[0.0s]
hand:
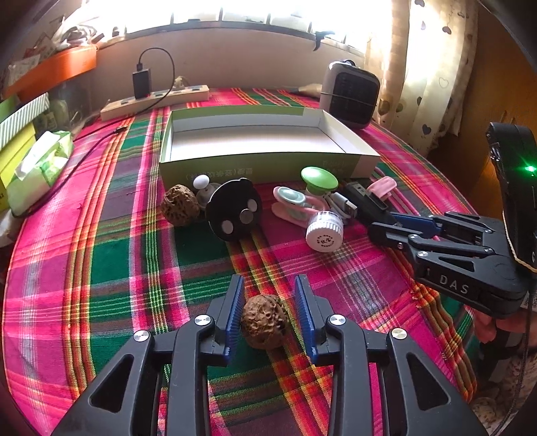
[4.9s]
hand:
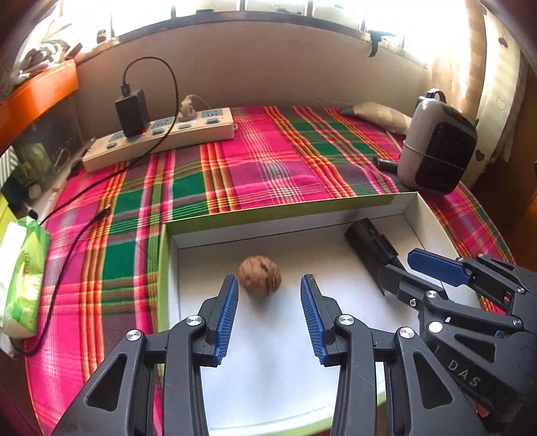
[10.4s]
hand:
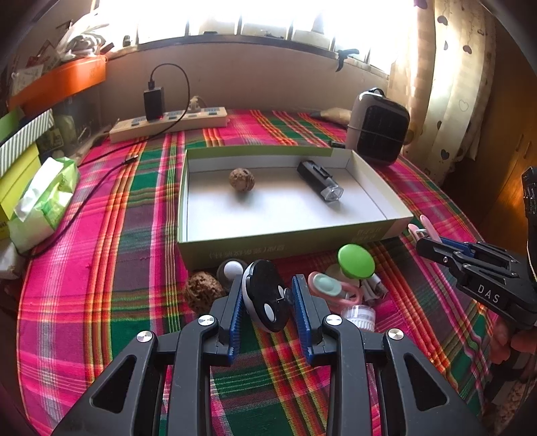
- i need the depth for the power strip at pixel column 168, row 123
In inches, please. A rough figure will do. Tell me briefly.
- I'd say 13 in.
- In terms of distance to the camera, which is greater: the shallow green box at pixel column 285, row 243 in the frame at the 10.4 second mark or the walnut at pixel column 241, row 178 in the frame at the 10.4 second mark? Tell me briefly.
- That would be the walnut.
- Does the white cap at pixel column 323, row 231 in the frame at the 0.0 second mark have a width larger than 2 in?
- no
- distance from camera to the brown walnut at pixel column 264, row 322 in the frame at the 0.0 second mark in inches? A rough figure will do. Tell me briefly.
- Maybe 4 in.
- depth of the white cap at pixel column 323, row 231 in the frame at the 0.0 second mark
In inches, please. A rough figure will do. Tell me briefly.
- Roughly 5 in from the viewpoint.
